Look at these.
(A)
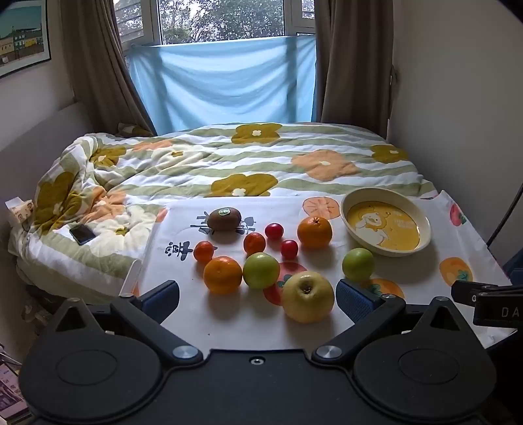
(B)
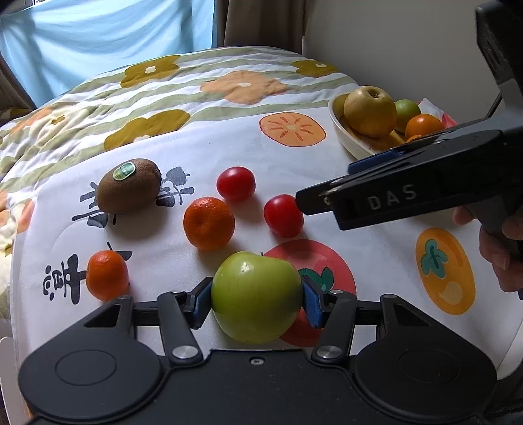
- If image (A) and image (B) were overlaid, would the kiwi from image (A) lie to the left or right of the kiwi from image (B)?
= right
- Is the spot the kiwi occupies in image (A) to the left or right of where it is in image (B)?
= right
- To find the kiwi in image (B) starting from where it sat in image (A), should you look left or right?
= left
